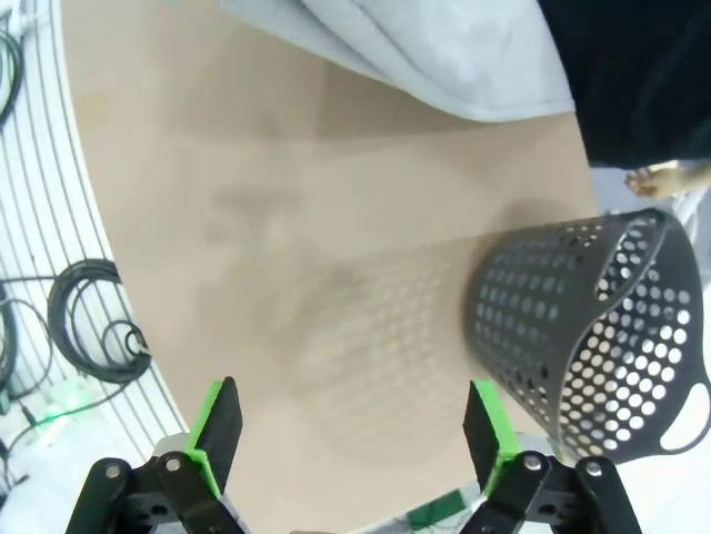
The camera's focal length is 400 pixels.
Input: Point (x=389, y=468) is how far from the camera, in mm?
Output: 467 mm
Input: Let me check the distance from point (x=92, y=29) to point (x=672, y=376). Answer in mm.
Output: 718 mm
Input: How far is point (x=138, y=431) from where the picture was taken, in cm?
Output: 49.8 cm
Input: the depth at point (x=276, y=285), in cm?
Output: 39.4 cm
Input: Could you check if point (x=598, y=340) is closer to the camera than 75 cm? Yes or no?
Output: yes
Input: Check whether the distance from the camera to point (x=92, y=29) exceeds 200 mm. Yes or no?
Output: yes
